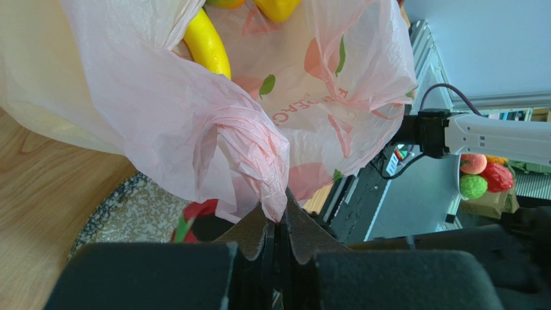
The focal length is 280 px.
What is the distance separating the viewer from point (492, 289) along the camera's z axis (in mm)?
31

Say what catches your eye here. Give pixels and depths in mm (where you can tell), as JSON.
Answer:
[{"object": "wooden bench", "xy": [38, 168], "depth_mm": 242}, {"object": "thin translucent pink plastic bag", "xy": [162, 110]}, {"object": "yellow plastic banana", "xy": [207, 48], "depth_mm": 299}]

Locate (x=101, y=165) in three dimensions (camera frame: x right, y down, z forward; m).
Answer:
(-0.175, 0.008, 0.273)

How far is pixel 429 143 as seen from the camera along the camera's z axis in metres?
0.508

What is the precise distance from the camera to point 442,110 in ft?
1.664

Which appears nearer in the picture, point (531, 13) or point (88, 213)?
point (88, 213)

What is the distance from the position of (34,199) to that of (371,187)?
0.531 meters

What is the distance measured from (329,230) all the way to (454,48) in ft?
1.961

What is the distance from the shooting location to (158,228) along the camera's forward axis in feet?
0.995

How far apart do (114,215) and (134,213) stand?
0.019m

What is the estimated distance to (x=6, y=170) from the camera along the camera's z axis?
22.9cm

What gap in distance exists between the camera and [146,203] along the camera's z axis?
293 mm

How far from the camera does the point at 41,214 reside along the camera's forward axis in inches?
9.66

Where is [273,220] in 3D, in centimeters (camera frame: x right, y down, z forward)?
(-0.2, 2.2, 10.0)

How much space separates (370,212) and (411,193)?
0.604 ft

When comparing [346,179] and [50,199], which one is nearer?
[50,199]

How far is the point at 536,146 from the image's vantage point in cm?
35.2

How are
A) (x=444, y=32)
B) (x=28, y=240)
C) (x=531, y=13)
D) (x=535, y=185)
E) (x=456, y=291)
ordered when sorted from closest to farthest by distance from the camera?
(x=456, y=291), (x=28, y=240), (x=531, y=13), (x=444, y=32), (x=535, y=185)
